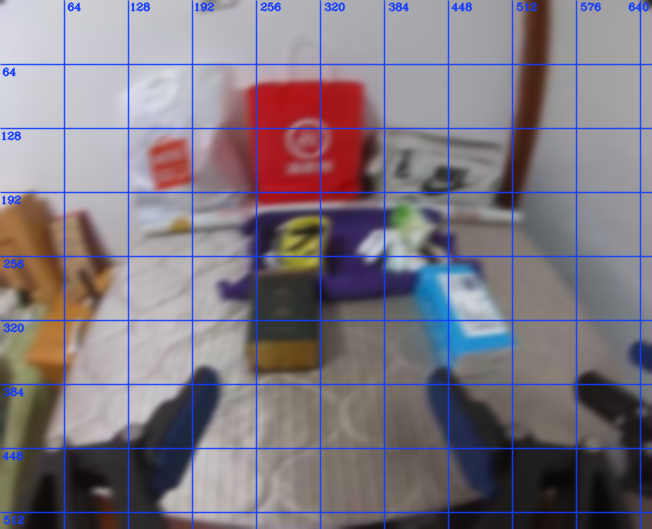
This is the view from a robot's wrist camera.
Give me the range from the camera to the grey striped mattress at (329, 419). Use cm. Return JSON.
{"value_cm": 29.5}

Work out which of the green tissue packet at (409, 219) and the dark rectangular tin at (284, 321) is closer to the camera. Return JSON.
{"value": "dark rectangular tin"}

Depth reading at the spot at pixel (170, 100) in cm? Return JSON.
{"value_cm": 45.7}

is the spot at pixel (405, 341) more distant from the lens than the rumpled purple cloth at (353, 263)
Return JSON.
{"value": false}

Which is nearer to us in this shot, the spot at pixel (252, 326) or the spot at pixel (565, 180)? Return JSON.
{"value": "spot at pixel (252, 326)"}

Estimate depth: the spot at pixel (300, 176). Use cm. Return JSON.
{"value_cm": 62.6}

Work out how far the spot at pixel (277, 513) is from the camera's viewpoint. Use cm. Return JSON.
{"value_cm": 21.0}

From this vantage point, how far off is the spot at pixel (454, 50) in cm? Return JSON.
{"value_cm": 56.5}

